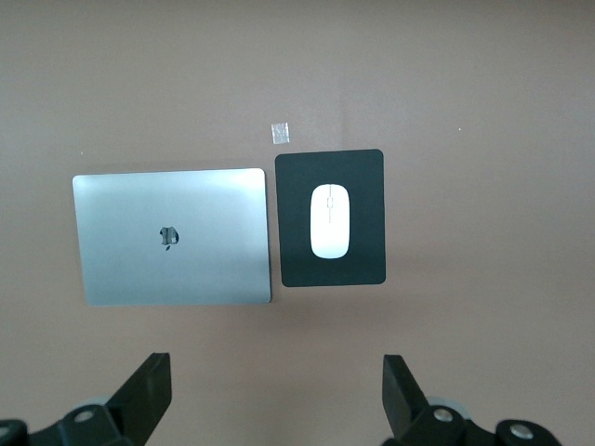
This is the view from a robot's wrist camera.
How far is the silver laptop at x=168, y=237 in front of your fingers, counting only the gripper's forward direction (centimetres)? 40.0 cm
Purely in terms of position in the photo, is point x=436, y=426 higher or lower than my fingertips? Lower
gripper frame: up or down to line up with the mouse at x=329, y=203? Up
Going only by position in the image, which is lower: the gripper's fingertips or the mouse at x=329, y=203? The gripper's fingertips
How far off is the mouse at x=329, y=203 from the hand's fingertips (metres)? 0.403 m
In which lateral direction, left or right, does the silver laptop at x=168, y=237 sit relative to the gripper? Left
